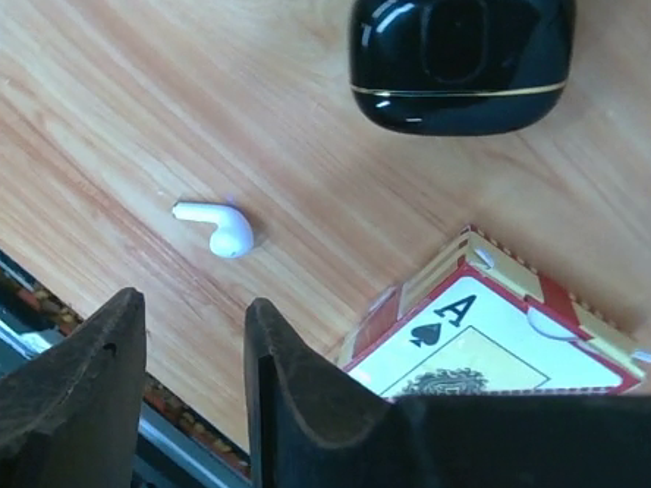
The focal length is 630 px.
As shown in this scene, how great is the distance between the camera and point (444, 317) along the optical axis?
0.206 m

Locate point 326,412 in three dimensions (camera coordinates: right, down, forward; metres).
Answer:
(0.000, 0.020, 0.078)

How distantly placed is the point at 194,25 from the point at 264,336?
0.387 feet

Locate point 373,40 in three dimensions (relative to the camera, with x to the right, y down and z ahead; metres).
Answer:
(0.011, -0.051, 0.161)

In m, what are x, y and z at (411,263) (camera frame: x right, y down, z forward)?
(0.028, 0.006, 0.223)

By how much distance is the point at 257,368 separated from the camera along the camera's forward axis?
10.3 cm

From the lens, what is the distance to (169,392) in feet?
0.971

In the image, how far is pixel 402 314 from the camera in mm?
210

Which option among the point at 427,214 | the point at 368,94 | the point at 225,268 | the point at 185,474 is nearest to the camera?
the point at 368,94

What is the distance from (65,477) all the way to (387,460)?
4.8cm

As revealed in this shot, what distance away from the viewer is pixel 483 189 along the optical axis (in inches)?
7.97

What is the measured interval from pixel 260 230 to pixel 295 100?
5.3 centimetres

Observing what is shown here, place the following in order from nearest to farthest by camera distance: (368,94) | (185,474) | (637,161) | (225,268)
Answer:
(368,94), (637,161), (225,268), (185,474)

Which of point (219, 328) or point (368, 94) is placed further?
point (219, 328)

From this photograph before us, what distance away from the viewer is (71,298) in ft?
0.882

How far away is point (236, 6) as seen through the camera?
0.599ft

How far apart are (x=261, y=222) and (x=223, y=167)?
0.024 metres

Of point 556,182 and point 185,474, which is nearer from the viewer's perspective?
point 556,182

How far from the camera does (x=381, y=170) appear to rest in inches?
8.06

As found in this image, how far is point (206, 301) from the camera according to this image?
9.95 inches

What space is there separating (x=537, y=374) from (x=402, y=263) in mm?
54

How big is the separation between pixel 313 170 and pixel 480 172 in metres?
0.051
